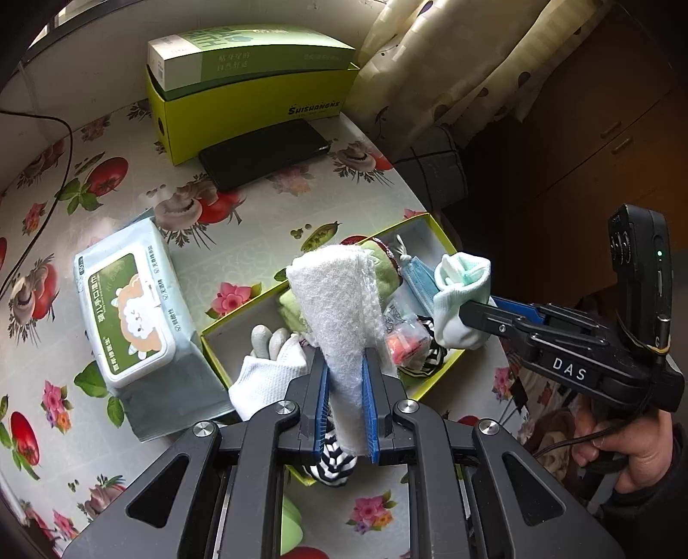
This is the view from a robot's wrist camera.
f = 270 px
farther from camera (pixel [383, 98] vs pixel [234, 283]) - Pixel [383, 98]
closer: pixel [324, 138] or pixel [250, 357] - Pixel [250, 357]
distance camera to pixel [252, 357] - 18.5 centimetres
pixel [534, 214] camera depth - 71.2 centimetres
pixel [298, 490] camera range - 19.3 centimetres
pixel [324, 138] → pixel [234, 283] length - 25.1 centimetres
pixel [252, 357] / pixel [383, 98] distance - 42.3 centimetres
